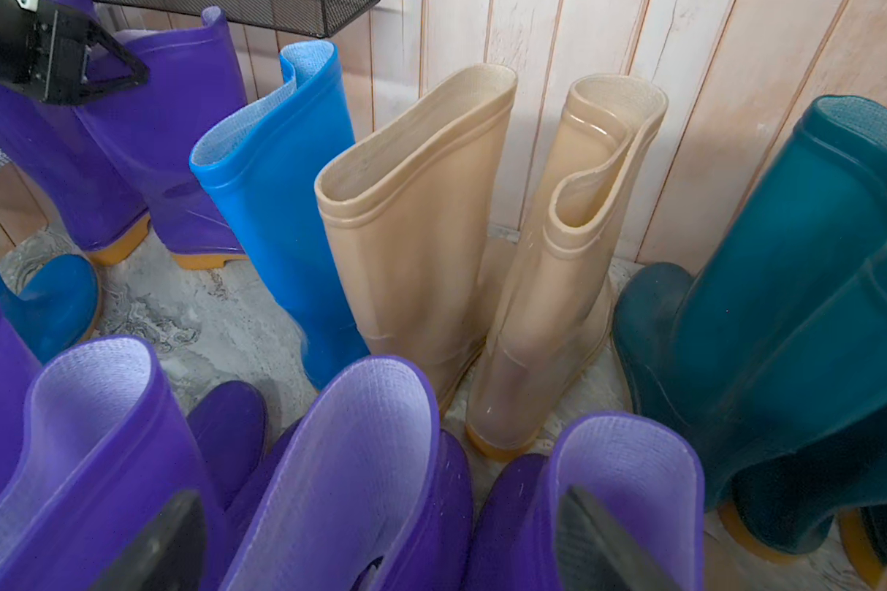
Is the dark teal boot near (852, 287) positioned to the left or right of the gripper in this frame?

right

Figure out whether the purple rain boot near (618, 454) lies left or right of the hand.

right

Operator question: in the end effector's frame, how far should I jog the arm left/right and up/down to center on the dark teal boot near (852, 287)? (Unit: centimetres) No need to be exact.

right: 21 centimetres; down: 3 centimetres

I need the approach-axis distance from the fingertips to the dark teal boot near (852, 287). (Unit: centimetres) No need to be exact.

13 centimetres

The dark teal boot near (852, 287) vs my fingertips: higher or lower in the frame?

higher

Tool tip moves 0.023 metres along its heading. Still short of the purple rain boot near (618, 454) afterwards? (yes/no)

yes

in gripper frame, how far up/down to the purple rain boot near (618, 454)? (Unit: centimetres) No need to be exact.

down: 4 centimetres

